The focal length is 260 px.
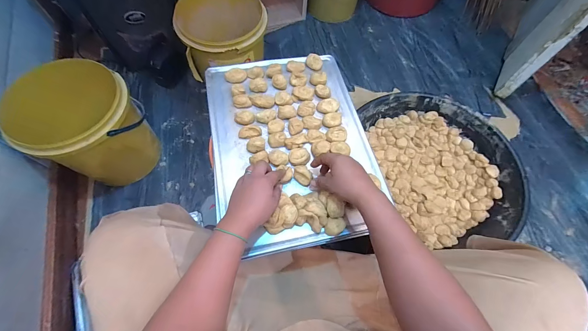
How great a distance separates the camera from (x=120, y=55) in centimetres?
93.3

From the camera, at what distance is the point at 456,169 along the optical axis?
87.9 cm

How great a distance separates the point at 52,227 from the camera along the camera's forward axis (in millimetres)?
704

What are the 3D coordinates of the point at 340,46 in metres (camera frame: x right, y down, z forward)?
(0.212, -0.541, 1.174)

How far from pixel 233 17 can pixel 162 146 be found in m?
0.544

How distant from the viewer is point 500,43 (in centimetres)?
119.9

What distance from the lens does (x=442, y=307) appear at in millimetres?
297

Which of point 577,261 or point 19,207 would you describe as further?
point 577,261

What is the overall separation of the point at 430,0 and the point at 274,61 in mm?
970

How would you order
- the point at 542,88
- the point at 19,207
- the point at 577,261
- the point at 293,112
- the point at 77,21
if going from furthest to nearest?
1. the point at 542,88
2. the point at 77,21
3. the point at 577,261
4. the point at 19,207
5. the point at 293,112

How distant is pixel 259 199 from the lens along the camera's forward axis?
1.374ft

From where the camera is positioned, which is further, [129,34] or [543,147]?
[543,147]

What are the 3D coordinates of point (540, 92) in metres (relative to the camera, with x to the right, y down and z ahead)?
(1.045, -0.307, 1.084)

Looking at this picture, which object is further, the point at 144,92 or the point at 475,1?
the point at 475,1

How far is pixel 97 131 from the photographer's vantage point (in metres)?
0.650

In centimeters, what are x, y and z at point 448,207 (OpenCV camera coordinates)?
(49.6, 13.6, 82.5)

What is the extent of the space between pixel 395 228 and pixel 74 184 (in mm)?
1002

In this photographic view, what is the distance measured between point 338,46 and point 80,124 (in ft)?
3.355

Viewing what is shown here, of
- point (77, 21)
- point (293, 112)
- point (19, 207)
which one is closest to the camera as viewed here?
point (293, 112)

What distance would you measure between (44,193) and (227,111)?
0.580 metres

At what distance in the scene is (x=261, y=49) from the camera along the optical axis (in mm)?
973

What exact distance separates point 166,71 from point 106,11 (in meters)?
0.236

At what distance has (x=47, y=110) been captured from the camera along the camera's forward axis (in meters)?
0.688
